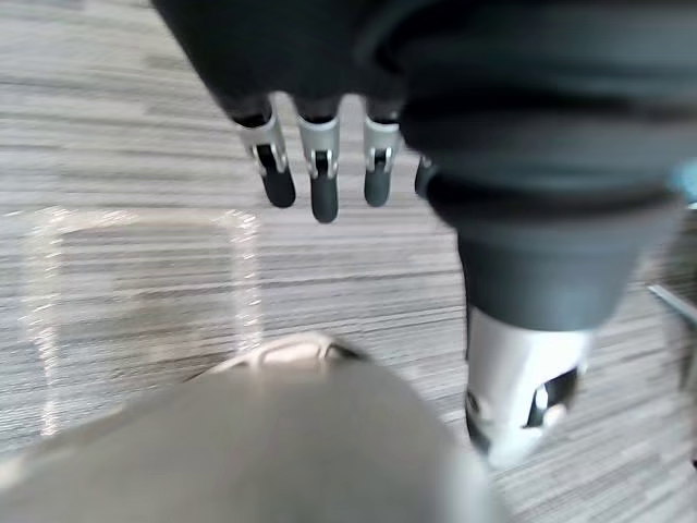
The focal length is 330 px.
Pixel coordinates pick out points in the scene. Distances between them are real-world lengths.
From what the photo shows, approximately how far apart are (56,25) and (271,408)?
2.382 feet

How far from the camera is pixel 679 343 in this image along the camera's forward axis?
1.002m

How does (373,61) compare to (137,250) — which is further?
(137,250)

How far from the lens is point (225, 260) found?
54.7 cm

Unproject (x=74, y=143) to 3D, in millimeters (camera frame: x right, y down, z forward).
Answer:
(-433, -194, 502)

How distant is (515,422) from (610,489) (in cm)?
101.4

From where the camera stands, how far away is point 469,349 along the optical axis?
66 mm

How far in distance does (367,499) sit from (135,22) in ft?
2.593

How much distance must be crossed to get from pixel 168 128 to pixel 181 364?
39.0 centimetres

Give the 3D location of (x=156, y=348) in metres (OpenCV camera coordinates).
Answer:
(-0.297, 0.114, 0.485)

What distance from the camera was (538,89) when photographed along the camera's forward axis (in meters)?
0.037

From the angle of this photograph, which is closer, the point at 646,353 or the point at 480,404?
the point at 480,404

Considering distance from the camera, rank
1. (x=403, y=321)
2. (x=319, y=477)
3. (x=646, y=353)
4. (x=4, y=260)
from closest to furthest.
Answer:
1. (x=319, y=477)
2. (x=4, y=260)
3. (x=403, y=321)
4. (x=646, y=353)

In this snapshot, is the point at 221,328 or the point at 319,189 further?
the point at 221,328

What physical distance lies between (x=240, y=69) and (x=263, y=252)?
52.8 cm

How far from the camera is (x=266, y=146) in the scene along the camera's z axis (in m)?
0.124

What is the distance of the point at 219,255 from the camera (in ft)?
1.787

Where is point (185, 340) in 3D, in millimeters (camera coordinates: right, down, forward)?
(-262, 106, 501)

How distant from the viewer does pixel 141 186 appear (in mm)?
524

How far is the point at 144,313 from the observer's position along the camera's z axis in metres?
0.489

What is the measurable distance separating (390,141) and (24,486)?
22.7 cm

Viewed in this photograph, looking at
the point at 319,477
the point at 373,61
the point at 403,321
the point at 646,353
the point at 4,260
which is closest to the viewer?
the point at 373,61

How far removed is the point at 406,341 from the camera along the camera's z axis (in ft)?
2.084
